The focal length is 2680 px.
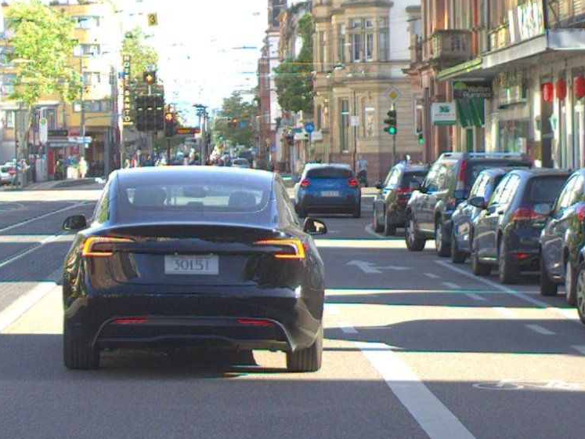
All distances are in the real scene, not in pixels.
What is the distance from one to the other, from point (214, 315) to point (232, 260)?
15.0 inches

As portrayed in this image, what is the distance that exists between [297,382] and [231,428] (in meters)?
3.05

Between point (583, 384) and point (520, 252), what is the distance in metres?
16.3

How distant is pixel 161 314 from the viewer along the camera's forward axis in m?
17.8

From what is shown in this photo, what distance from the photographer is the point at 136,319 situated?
1779cm

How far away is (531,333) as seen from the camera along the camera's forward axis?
23.5 meters

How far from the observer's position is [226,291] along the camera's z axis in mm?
17744

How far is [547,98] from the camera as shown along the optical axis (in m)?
66.6

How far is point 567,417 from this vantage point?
15.7 meters

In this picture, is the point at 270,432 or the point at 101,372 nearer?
the point at 270,432

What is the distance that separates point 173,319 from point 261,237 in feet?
2.95

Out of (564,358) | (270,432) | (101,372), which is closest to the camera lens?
(270,432)

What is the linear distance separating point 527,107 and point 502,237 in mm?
35792

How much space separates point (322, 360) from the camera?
18.5 meters

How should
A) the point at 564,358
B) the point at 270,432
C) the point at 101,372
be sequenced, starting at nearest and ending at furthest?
the point at 270,432 → the point at 101,372 → the point at 564,358

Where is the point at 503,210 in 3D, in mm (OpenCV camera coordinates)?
(2831, -121, 36129)

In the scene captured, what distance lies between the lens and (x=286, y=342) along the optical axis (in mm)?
17923

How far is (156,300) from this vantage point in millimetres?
17740

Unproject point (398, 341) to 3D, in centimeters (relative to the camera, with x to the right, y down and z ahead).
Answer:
(85, 98, 2180)

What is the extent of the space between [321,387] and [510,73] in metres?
54.4

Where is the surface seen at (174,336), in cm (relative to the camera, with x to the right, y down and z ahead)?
(-79, 77, 1778)

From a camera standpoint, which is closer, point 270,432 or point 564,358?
point 270,432
